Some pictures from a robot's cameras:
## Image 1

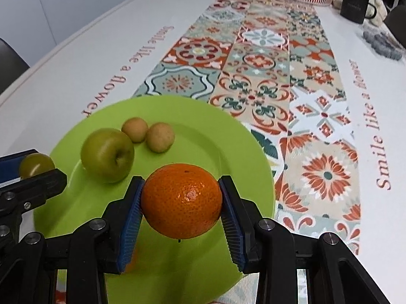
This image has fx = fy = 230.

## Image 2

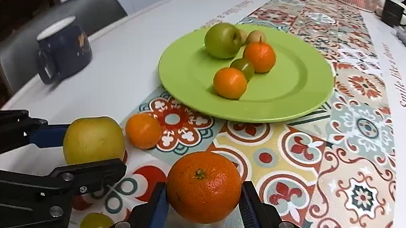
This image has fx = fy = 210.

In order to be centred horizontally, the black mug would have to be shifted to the right.
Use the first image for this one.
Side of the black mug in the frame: right.
